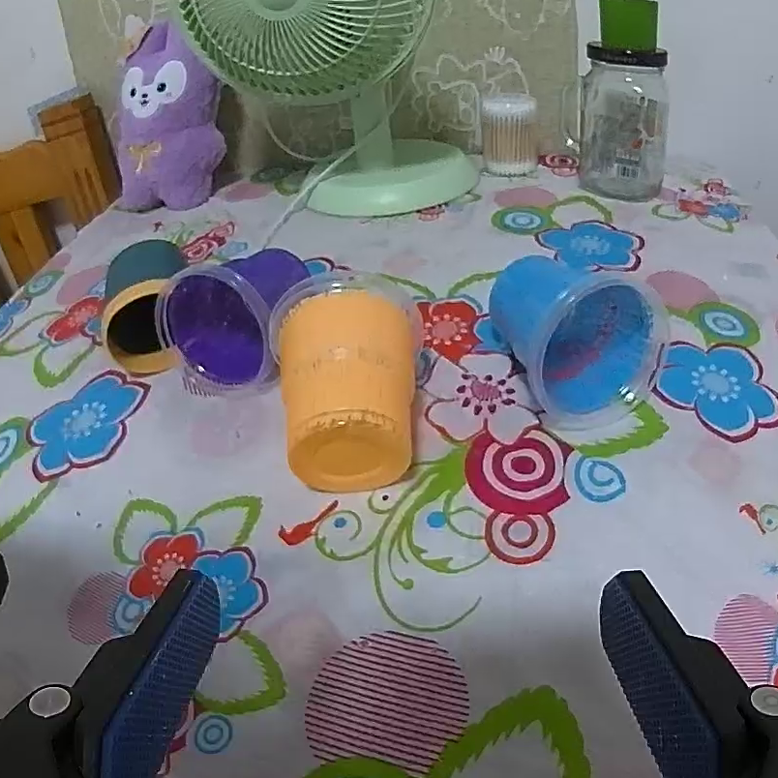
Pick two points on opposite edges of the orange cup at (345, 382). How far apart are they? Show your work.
Physical size ≈ 6.0 cm
Endpoints: (281, 382), (415, 382)
Size in the image = 415 - 281 = 134 px
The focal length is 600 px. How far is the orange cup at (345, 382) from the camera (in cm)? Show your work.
Distance = focal length * physical size / size in the image = 600 * 6.0 / 134 = 26.9 cm
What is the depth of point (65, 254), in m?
0.546
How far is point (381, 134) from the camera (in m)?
0.514
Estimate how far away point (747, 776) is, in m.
0.060
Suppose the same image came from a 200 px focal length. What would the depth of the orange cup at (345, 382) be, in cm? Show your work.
Distance = focal length * physical size / size in the image = 200 * 6.0 / 134 = 9.0 cm
